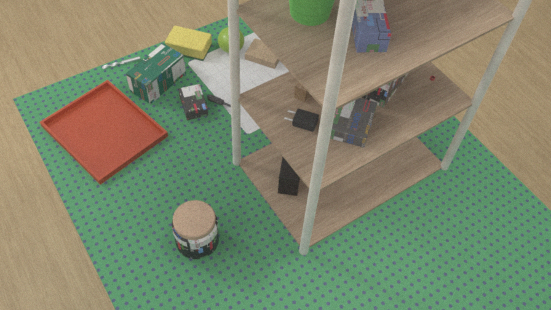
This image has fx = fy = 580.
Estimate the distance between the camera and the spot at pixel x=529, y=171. Approximately 2.30 m
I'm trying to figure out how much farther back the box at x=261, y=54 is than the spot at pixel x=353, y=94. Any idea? Approximately 0.63 m
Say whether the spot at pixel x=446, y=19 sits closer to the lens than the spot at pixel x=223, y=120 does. Yes
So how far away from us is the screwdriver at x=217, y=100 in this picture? Approximately 1.38 m
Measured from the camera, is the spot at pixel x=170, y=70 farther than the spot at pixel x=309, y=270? Yes
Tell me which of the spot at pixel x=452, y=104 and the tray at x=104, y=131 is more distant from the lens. The tray at x=104, y=131
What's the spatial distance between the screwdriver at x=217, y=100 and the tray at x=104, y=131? Approximately 0.27 m
